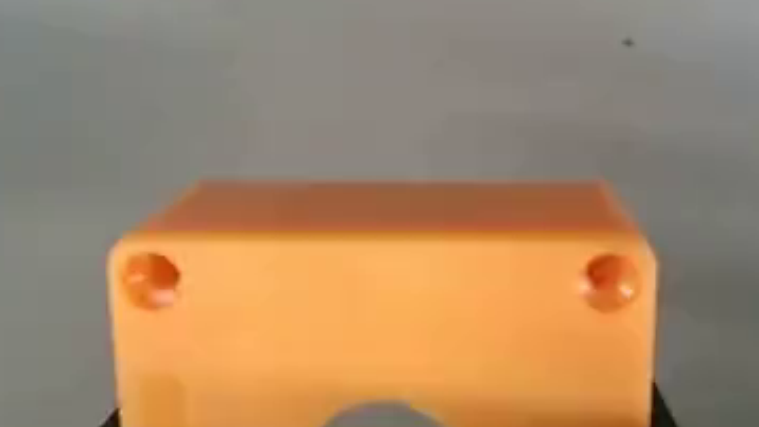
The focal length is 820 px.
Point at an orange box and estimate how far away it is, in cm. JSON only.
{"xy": [271, 305], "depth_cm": 11.5}
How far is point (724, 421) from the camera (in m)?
0.421
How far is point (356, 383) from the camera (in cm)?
11.6
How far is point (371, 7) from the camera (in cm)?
37.0
